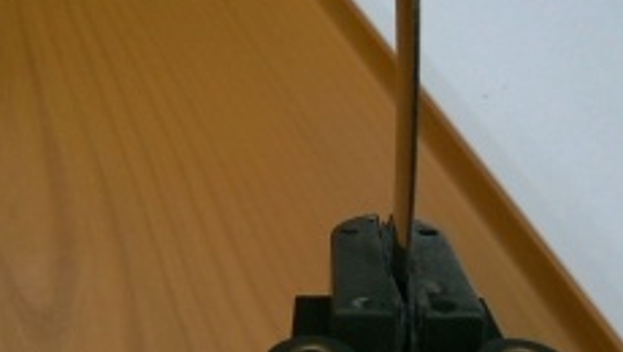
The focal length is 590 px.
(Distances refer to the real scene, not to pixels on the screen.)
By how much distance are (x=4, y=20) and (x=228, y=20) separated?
0.09 m

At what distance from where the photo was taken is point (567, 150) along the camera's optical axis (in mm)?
217

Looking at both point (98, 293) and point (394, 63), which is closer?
point (98, 293)

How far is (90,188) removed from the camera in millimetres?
204

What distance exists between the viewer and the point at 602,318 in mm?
168

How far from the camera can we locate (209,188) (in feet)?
0.67

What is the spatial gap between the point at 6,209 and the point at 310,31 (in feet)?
0.43

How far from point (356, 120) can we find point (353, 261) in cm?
13.2

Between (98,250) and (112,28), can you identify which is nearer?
(98,250)

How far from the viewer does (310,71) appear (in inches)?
9.11

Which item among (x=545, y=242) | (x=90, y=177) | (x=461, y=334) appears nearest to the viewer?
(x=461, y=334)

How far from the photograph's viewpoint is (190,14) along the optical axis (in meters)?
0.25

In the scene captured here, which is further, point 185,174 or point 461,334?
point 185,174

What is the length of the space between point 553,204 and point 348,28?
10.4cm

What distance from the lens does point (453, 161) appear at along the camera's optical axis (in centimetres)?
20.4

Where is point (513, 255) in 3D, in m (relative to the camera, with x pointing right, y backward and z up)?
(0.065, -0.187, -0.026)

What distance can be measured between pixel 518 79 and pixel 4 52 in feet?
0.67

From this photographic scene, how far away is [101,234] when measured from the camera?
194mm

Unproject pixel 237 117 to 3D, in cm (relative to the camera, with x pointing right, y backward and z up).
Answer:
(-2.7, -22.0, 2.1)

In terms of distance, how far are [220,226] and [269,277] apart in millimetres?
25

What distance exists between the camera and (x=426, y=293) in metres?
0.08

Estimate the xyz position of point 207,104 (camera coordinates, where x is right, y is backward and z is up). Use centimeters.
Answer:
(-3.9, -22.3, 2.6)

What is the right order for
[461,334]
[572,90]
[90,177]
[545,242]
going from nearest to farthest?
[461,334] < [545,242] < [90,177] < [572,90]
